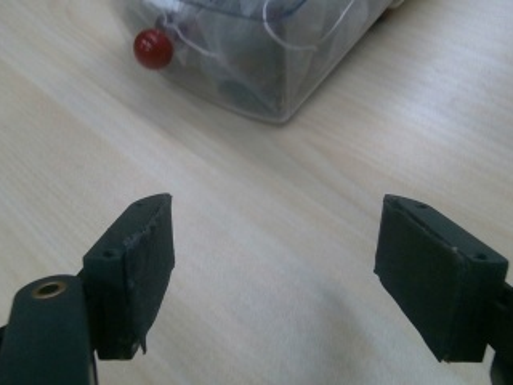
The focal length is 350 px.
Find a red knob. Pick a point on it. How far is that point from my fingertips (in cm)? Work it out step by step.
Where the fingertips would meet: at (270, 212), depth ≈ 11.2 cm
Red knob: at (153, 48), depth ≈ 15.1 cm
Ahead = object depth - fingertip depth = 15.1 - 11.2 = 3.9 cm
Right of the fingertips ≈ -4.8 cm
Down from the fingertips ≈ -6.9 cm
Total distance = sqrt(ahead^2 + right^2 + down^2) = sqrt(3.9^2 + (-4.8)^2 + (-6.9)^2) = 9.3 cm
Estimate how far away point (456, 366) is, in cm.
10.5
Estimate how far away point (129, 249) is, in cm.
6.8
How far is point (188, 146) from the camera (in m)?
0.17
